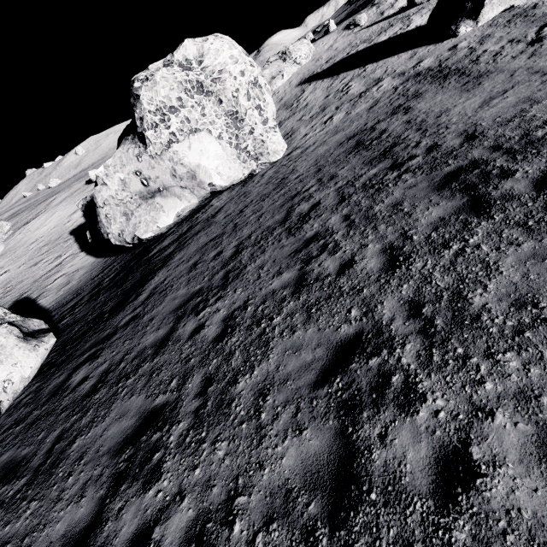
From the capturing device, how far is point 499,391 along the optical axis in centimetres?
315

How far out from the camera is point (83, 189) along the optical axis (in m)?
45.9

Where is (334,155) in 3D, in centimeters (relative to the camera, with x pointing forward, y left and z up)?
(1299, -290, 558)

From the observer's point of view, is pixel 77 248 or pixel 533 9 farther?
pixel 77 248

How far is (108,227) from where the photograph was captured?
18344mm

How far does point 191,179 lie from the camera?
15375 mm

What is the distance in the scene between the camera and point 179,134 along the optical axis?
14.4 m

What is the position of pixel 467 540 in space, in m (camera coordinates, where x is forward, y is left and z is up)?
(2.42, -1.72, -2.36)

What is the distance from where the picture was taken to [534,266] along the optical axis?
414cm

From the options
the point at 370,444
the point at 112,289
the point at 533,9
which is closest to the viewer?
the point at 370,444

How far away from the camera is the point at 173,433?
4.87 m

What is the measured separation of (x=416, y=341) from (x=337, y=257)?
119 inches

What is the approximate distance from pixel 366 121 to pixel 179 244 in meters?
12.0

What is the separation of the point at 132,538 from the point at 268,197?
39.1ft

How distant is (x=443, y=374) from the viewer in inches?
140

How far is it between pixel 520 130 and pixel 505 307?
640cm

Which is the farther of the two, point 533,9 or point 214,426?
point 533,9

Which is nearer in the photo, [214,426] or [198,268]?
[214,426]

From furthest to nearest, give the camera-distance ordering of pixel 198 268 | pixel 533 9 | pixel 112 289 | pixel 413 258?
pixel 533 9, pixel 112 289, pixel 198 268, pixel 413 258

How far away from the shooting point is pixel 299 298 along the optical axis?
243 inches

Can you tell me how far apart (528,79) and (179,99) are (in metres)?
14.5

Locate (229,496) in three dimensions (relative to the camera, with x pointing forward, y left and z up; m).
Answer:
(3.61, 0.58, -2.94)

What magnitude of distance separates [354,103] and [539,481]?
20.8 meters
